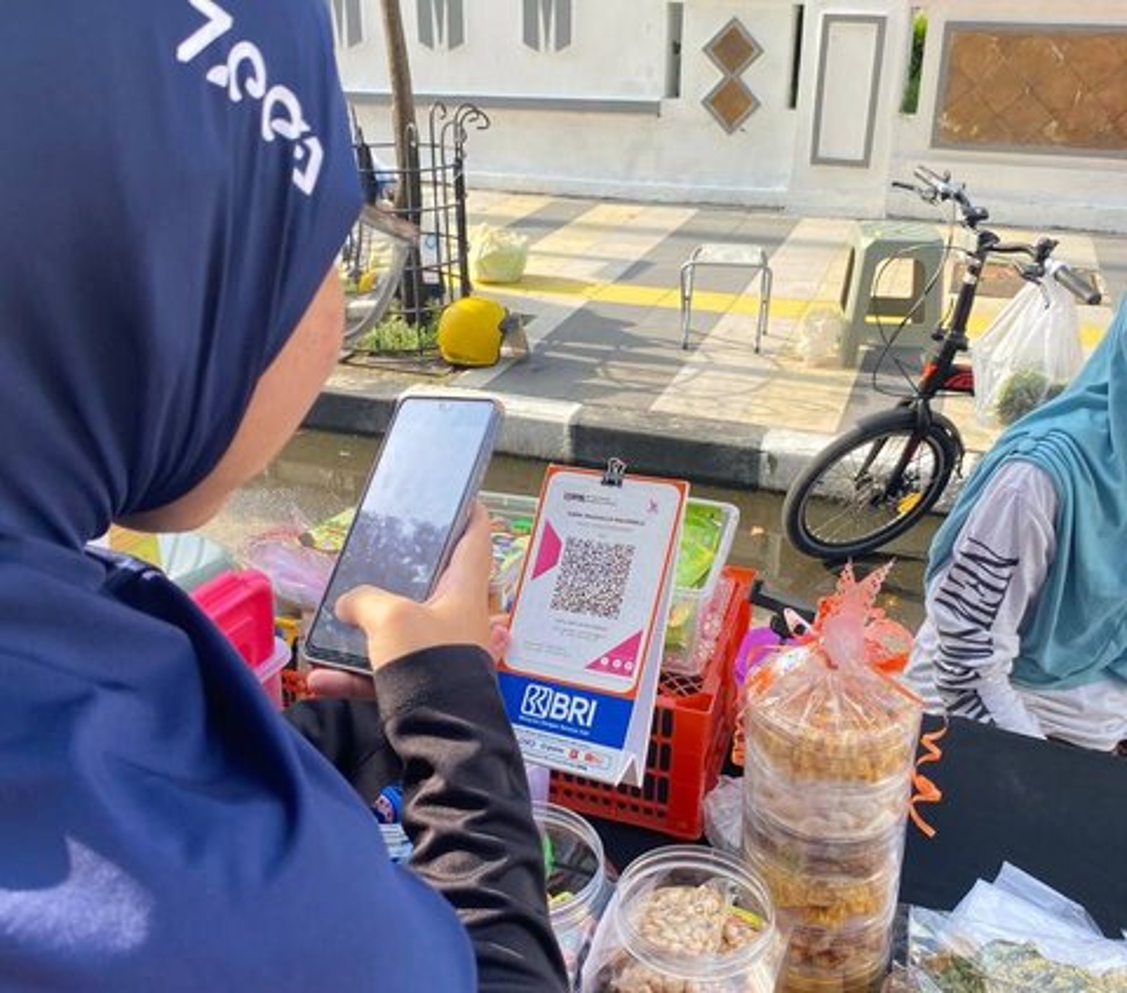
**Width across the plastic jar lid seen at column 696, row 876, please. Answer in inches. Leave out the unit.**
3.8

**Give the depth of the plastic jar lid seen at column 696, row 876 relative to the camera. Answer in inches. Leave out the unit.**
39.2

